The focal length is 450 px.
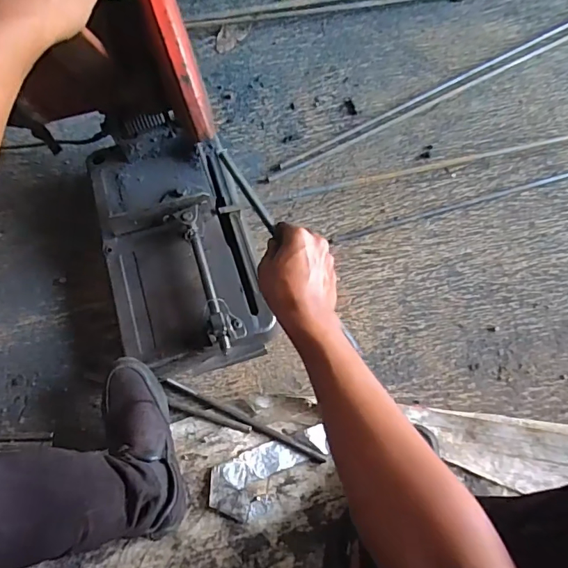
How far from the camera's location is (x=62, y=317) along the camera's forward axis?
812 mm

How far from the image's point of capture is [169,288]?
769 mm

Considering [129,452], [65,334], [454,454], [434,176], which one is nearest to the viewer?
[129,452]

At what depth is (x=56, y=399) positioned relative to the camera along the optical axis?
0.764 metres

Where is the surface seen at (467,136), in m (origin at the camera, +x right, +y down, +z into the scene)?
(0.381, -0.306, 0.944)

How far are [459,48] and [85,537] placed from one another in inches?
45.42

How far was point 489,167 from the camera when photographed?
916mm

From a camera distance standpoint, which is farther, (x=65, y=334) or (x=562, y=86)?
(x=562, y=86)

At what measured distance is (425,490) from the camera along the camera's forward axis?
0.319 metres

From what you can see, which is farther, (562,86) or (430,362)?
(562,86)

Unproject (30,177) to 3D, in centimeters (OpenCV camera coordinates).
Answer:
(-50.5, -21.3, 90.4)

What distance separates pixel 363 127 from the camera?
3.119 ft

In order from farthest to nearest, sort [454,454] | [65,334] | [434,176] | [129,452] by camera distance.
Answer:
[434,176] > [65,334] > [454,454] > [129,452]

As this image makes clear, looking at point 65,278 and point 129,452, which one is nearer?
point 129,452

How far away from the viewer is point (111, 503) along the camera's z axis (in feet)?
1.791

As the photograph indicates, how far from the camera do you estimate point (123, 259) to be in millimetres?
785

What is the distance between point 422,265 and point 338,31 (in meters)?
0.598

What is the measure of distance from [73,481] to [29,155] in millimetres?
703

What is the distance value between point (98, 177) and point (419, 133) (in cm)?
64.6

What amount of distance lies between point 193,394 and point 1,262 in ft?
1.466

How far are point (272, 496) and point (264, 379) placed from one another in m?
0.183

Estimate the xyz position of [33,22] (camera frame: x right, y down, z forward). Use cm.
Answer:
(-16.1, -16.8, 29.1)

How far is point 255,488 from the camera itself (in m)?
0.709
